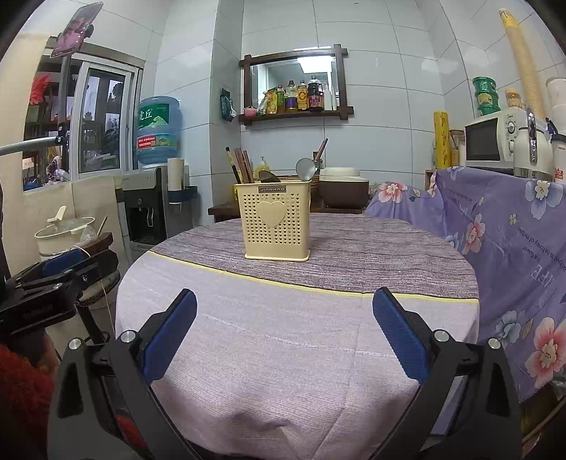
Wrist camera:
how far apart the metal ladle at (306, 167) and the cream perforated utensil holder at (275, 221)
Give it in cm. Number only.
11.6
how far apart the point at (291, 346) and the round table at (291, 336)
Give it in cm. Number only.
1.6
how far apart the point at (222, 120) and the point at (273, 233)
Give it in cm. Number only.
109.2
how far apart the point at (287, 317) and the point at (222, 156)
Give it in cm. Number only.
120.4
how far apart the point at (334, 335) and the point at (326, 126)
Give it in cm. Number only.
136.3
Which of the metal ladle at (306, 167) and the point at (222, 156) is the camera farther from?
point at (222, 156)
